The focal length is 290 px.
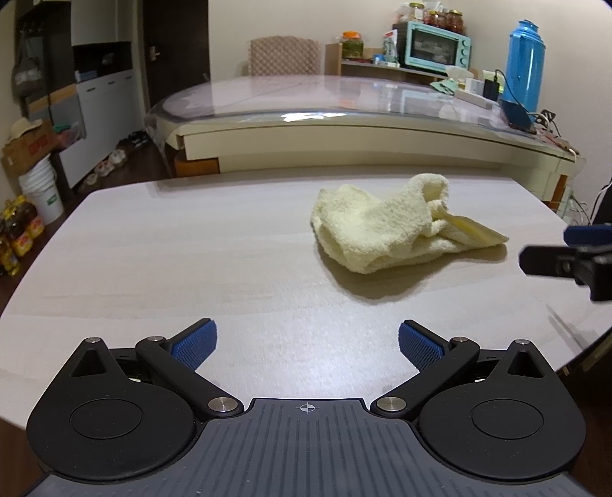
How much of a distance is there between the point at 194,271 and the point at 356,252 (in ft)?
0.471

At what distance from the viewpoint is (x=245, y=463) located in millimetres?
40

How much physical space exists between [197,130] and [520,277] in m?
0.449

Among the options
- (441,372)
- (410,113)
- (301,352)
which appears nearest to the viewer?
(441,372)

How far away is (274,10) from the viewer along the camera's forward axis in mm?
1263

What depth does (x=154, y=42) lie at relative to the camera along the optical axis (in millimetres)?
2266

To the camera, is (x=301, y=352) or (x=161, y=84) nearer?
(x=301, y=352)

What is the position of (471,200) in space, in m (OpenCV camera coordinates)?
(0.244, -0.078, 0.371)

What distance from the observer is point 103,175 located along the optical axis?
1941 millimetres

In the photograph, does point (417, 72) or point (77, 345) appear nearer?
point (77, 345)

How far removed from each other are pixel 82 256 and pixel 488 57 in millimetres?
1908

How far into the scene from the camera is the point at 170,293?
225mm

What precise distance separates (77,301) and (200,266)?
0.439ft

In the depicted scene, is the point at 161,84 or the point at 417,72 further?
the point at 161,84

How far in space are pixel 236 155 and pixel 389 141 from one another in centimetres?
23.9

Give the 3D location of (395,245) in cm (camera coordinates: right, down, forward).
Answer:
(6.9, -0.6, 21.8)

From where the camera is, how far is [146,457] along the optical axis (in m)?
0.037

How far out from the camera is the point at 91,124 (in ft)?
5.815

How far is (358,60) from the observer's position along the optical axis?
1.336 metres

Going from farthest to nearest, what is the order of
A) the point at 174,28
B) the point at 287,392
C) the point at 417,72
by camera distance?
the point at 174,28 > the point at 417,72 > the point at 287,392

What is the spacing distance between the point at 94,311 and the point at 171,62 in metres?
3.442

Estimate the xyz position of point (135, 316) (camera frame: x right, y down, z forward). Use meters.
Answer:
(-0.142, 0.053, 0.202)

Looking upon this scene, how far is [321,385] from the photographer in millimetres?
168
